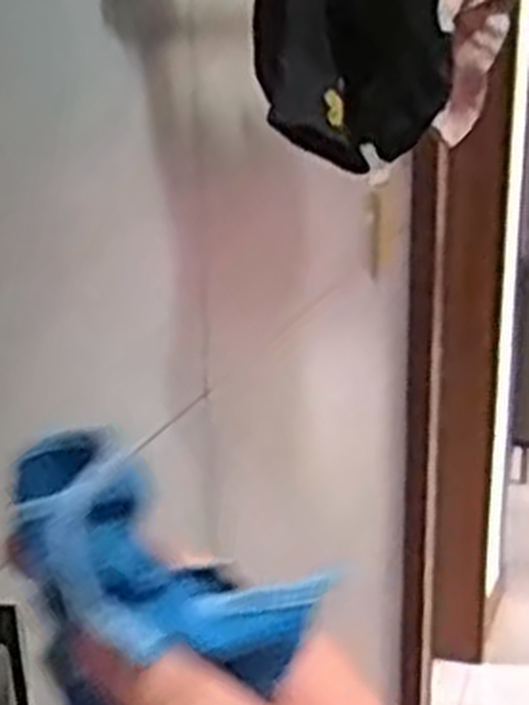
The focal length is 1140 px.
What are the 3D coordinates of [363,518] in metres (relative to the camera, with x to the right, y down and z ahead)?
(0.131, 0.220, 1.504)

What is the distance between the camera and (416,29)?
608mm

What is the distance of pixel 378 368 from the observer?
141.8 centimetres

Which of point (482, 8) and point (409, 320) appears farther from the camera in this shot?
point (409, 320)

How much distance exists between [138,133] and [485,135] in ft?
5.659

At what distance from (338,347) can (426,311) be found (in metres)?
0.183

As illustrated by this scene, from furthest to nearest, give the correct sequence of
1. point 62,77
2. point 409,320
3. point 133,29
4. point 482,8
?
point 409,320, point 482,8, point 133,29, point 62,77

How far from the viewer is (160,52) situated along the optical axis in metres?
0.687

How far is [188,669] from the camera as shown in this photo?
23.7cm

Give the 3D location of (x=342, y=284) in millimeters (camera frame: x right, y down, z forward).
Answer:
(85, -73, 1301)

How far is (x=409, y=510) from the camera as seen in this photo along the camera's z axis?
1561mm

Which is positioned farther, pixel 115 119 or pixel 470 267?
pixel 470 267

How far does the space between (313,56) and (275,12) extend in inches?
1.16

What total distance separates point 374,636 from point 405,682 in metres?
0.098

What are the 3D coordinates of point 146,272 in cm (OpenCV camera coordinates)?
(-6.9, -4.5, 67.2)

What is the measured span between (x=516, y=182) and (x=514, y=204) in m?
0.064

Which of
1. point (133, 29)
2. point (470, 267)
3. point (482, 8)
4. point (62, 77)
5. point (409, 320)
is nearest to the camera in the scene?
point (62, 77)

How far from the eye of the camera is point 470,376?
2483 mm

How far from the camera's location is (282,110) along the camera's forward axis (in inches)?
24.43

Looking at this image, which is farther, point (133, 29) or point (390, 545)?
point (390, 545)

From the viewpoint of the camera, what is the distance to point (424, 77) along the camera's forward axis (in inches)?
23.91

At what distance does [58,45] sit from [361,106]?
0.162m

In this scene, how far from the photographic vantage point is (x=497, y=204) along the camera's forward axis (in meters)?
2.403
